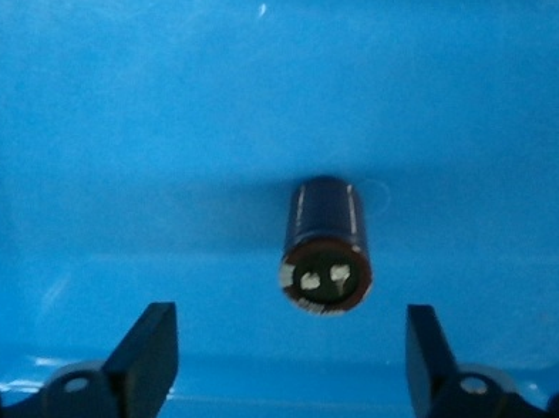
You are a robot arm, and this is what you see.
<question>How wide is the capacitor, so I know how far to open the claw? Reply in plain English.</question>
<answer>2.7cm, roughly.</answer>
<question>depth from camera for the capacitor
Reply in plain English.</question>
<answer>I'd estimate 17.4cm.</answer>
